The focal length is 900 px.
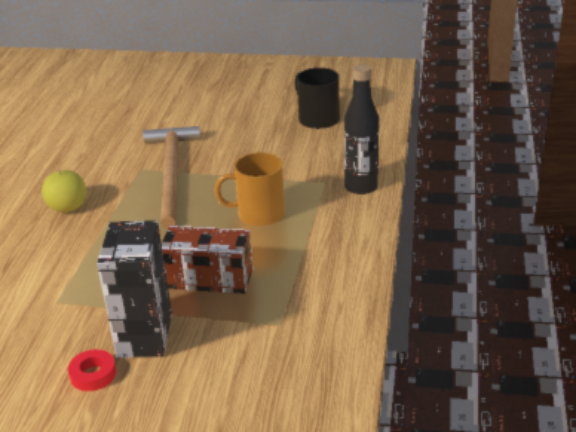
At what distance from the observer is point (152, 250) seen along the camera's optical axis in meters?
1.214

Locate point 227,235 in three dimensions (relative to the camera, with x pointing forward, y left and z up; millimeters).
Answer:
(1387, 92, -30)

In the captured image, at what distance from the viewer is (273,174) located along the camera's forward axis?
149.2 cm

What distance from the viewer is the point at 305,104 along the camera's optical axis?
1793 millimetres

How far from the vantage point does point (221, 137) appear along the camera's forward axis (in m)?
1.800

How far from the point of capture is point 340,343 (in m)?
1.289

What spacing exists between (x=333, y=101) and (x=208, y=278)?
1.837 feet

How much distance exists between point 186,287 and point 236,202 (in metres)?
0.213

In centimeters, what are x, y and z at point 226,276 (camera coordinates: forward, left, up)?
(137.6, 9.4, -9.3)

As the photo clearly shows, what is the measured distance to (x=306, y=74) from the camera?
182.6cm

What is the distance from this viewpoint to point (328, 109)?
179.2cm

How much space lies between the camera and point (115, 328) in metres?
1.252

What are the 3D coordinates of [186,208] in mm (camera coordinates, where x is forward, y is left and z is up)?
(1593, 179, 13)

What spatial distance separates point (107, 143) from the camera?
1.800 metres
